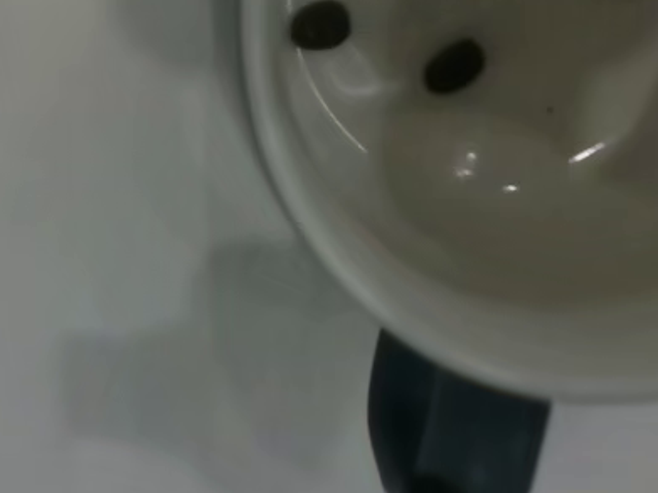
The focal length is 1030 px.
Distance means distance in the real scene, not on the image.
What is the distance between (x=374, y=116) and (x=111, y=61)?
5.7 centimetres

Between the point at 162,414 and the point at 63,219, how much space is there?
0.05m

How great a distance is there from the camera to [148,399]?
23.9 cm

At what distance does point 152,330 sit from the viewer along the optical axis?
9.25 inches

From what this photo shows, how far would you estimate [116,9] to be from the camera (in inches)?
8.56

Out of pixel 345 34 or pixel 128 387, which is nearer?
pixel 345 34

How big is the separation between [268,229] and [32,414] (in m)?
0.07

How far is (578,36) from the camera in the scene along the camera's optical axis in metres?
0.22

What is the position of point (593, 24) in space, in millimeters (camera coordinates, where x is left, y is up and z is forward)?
(-53, 45, 218)

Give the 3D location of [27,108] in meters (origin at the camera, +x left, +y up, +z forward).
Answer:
(0.065, 0.030, 0.222)

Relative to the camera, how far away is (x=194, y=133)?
224 millimetres

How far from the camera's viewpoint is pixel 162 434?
24.2 cm

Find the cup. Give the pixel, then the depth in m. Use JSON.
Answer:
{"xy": [519, 150], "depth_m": 0.225}

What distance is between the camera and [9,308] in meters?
0.23

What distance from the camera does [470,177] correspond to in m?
0.23

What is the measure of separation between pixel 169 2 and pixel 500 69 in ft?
0.23
